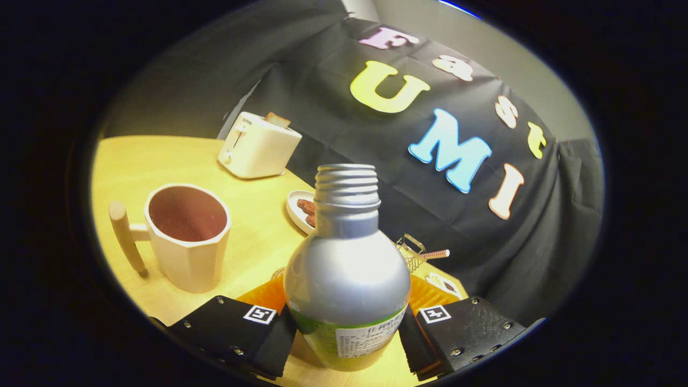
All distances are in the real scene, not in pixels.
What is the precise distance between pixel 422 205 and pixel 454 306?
0.655 metres

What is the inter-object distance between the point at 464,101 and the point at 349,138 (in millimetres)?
608

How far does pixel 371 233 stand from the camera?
80mm

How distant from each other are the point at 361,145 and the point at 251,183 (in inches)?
17.35

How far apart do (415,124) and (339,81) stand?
41.2 centimetres

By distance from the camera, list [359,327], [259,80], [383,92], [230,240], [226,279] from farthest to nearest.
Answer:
[259,80]
[383,92]
[230,240]
[226,279]
[359,327]

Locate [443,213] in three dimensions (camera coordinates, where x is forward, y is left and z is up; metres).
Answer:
(0.662, -0.398, -0.063)

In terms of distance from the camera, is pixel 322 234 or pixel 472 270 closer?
pixel 322 234

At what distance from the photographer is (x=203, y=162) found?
1.298 feet

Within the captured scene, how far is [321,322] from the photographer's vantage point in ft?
0.204

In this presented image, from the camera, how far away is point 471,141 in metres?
0.598

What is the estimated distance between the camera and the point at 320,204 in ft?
0.255

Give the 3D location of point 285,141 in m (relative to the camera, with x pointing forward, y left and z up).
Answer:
(0.481, 0.191, 0.204)

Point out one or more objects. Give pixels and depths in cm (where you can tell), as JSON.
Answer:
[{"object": "cup", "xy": [188, 236]}, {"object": "small plate", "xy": [297, 209]}, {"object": "cream toaster", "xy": [258, 146], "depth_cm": 39.4}, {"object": "orange ribbed coaster", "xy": [269, 295], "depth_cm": 8.6}, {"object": "little wire rack", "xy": [411, 252]}]

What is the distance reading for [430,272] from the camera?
1.577 ft

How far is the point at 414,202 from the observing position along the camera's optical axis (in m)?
0.674

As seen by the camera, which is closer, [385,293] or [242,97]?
[385,293]

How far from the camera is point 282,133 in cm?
44.2
